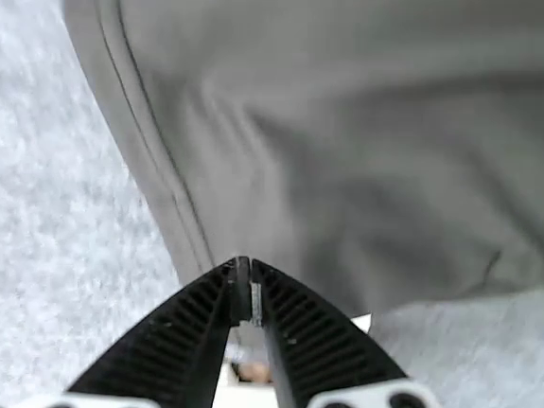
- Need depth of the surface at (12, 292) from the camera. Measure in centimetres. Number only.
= 22.1
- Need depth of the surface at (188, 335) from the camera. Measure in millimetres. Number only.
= 96
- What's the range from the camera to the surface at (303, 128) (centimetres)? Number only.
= 17.5
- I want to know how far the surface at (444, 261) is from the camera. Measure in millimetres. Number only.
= 210
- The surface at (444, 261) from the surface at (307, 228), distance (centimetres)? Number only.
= 7.0
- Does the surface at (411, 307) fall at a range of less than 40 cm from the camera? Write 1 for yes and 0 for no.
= 1
